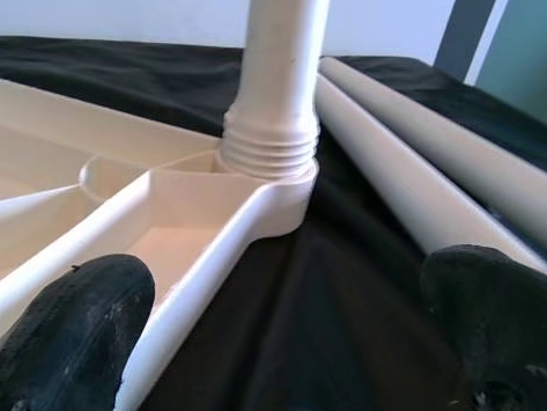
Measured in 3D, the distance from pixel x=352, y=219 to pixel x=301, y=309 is 8 cm.
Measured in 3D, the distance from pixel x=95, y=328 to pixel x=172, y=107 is 34 cm.
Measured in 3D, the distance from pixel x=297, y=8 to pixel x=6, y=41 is 39 cm.
